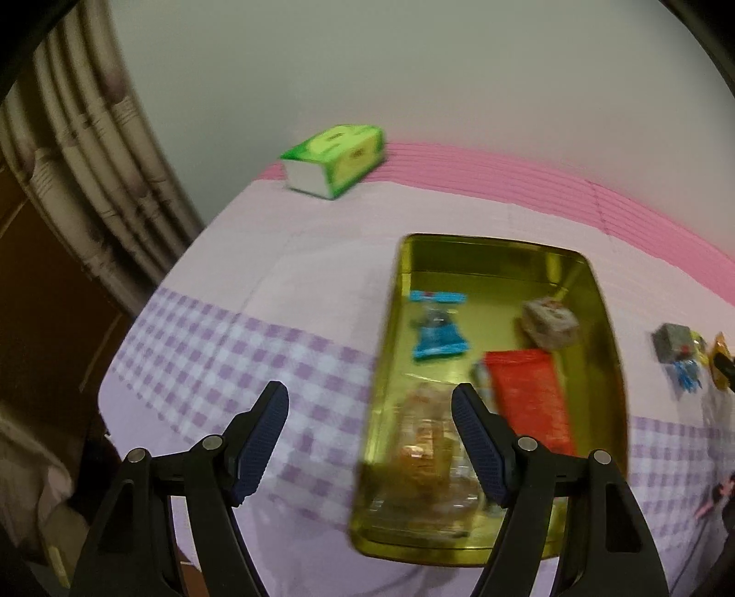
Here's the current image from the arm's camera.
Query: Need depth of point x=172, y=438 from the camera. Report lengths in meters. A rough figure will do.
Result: 0.20 m.
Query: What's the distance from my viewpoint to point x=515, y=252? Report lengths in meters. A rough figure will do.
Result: 0.22 m.
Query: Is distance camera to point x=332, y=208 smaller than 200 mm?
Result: No.
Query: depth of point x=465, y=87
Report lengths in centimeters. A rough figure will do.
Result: 32 cm.
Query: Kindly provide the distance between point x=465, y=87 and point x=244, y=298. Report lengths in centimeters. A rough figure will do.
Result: 44 cm.
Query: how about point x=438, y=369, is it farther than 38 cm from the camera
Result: No.
